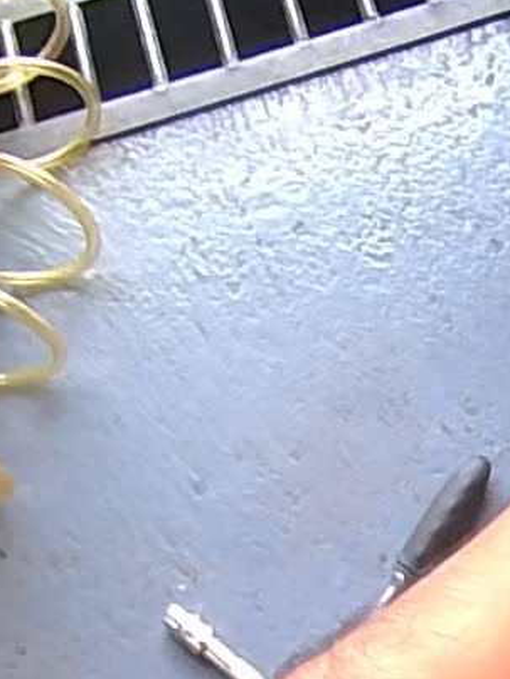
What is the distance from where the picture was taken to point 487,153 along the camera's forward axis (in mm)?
615

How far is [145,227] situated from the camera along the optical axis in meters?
0.64

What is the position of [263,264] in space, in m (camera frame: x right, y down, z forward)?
(0.006, -0.050, 0.624)

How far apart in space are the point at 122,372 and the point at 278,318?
0.347 ft

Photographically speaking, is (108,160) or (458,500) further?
(108,160)

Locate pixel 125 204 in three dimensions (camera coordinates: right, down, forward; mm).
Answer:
(-87, -92, 647)

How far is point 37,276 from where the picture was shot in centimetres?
63.4

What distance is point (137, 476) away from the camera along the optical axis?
1.990 feet

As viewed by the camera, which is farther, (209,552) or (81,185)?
(81,185)

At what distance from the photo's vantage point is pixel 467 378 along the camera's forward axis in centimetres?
58.9

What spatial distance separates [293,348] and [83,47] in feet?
0.85

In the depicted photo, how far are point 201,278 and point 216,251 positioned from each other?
0.02 meters

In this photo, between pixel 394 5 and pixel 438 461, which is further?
pixel 394 5

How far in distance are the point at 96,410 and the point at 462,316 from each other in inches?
9.45

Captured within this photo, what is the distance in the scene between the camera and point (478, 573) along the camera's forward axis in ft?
0.81

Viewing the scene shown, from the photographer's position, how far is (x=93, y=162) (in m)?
0.66

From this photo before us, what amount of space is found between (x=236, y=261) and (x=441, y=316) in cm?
14.0

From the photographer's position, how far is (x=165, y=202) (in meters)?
0.64

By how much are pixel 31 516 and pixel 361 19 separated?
0.40 meters

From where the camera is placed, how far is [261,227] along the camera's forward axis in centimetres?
63.0

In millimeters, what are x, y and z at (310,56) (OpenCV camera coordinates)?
(39, -198, 648)
